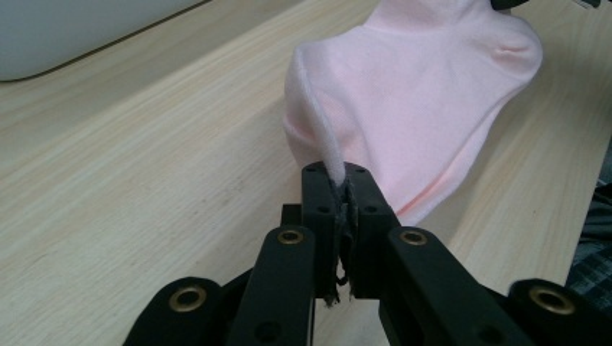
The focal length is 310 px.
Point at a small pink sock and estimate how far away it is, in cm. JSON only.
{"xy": [400, 88], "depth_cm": 15.2}
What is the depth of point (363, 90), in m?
0.143
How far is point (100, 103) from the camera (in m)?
0.167
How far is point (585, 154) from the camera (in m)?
0.200
